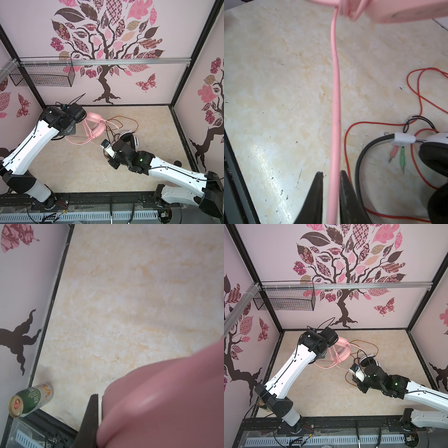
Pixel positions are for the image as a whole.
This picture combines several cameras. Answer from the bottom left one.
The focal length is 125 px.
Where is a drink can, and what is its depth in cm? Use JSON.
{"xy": [31, 400], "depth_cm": 35.5}
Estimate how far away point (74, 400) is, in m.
0.411
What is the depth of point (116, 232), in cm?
44.2
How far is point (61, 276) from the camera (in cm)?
49.1
